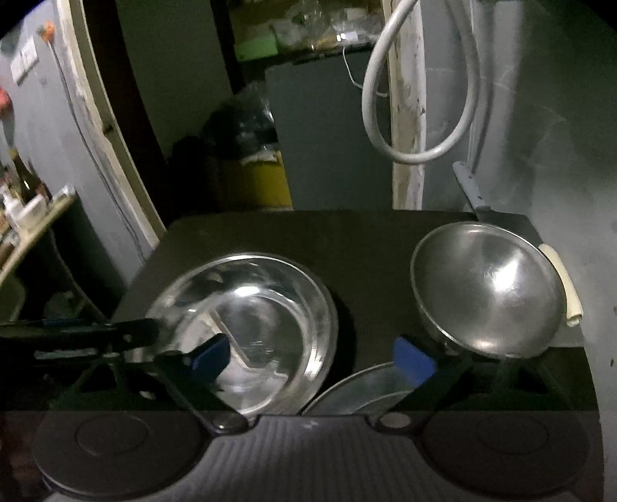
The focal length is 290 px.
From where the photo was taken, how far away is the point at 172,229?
0.358 m

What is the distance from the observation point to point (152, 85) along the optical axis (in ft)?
3.509

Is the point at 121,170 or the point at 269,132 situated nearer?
the point at 121,170

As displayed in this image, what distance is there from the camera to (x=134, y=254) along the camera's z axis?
81.8 cm

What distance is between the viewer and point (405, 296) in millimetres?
226

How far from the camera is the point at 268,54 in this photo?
1.238 meters

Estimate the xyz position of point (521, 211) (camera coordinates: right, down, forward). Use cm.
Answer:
(25.8, -7.0, 28.0)

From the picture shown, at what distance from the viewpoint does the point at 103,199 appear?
25.75 inches

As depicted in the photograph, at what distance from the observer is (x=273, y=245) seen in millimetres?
297

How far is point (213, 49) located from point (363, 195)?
1.299m

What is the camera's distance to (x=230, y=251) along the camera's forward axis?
0.985ft

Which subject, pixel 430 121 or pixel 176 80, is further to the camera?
pixel 176 80

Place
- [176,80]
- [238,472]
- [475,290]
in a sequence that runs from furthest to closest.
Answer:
[176,80] > [475,290] > [238,472]

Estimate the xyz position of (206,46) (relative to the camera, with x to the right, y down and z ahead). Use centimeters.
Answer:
(-61.8, -127.2, 119.3)

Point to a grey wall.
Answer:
(559, 116)

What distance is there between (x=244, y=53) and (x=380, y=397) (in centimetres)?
174.1

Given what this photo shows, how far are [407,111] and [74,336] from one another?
550mm

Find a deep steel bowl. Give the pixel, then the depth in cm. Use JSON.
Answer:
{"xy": [490, 286], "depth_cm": 19.0}

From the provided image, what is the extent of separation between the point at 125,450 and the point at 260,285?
20.5cm
